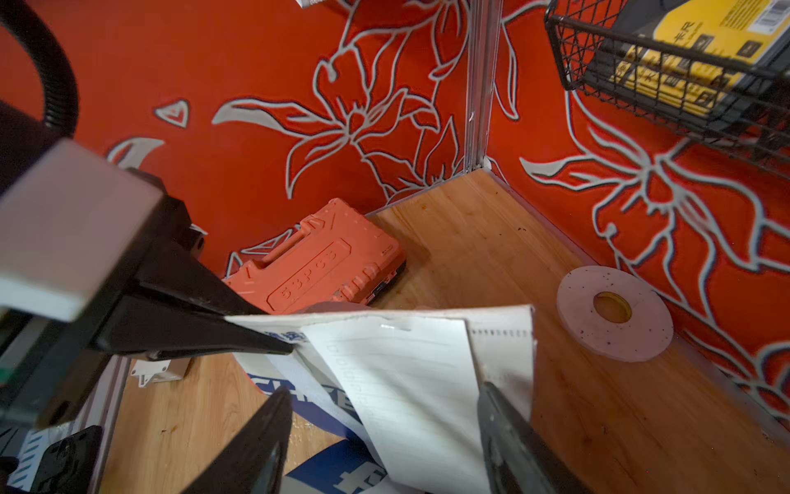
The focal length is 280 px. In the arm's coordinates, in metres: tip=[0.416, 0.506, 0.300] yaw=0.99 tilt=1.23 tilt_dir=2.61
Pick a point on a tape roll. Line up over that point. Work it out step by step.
Tape roll: pixel (632, 340)
Going straight down, the gripper lands at: (408, 440)
Gap right in the picture ≈ 0.256 m
Gap up in the picture ≈ 0.119 m
Picture right, in the arm's axes = (cos(yaw), sin(yaw)) = (cos(0.99), sin(0.99)) = (0.549, 0.836)
Picture up, in the arm's axes = (-sin(yaw), cos(yaw)) = (-0.836, 0.549)
Move = gap right · picture right + gap up · picture up = 0.256 · (0.549, 0.836) + 0.119 · (-0.836, 0.549) = (0.041, 0.279) m
Goal = tip + move = (0.416, 0.506) + (0.041, 0.279) = (0.457, 0.785) m
Length of the move = √(0.041² + 0.279²) = 0.282 m
Lined up already (within 0.02 m)? 0.282 ≥ 0.02, so no
